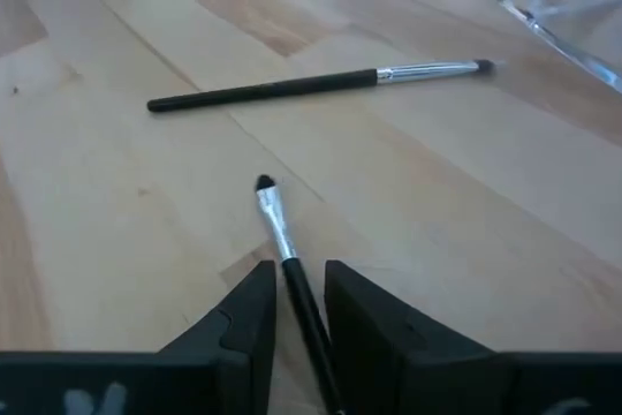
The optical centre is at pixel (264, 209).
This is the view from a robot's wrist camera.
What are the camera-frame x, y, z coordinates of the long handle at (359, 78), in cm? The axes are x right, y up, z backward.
(4.0, 5.4, -15.7)
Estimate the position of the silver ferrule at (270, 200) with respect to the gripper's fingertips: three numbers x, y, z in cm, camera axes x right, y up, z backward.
(-0.9, 2.1, -2.2)
